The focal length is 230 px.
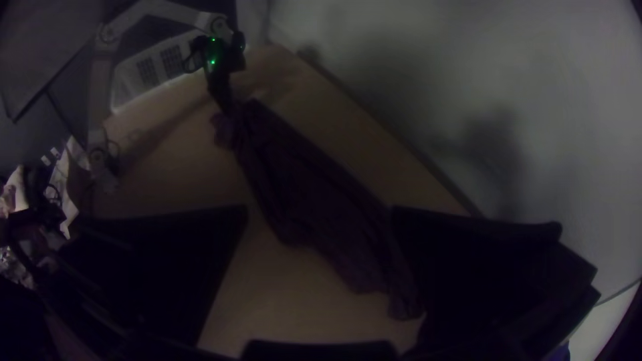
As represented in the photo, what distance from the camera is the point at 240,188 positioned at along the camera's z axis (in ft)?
1.433

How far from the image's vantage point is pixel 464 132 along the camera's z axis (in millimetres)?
506

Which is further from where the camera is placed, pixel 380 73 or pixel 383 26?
pixel 380 73

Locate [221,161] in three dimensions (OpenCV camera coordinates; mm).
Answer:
(-220, 18, 469)

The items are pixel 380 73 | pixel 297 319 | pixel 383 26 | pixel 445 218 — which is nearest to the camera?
pixel 445 218

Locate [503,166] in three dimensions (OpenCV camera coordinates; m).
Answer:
(0.452, 0.034, 0.440)

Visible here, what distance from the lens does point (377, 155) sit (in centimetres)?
52.6

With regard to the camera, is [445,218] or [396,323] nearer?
[445,218]

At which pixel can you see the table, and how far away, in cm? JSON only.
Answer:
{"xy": [180, 181], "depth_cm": 42.6}

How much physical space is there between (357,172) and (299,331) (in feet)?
1.114

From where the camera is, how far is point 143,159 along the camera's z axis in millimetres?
440

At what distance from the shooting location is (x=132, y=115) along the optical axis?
51.7 cm

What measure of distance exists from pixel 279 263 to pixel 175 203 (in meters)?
0.245

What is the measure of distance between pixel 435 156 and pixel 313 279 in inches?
19.09

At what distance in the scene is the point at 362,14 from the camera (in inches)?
23.29

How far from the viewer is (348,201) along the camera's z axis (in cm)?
43.8

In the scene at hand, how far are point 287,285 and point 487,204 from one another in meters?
0.561

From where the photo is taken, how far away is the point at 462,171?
21.89 inches
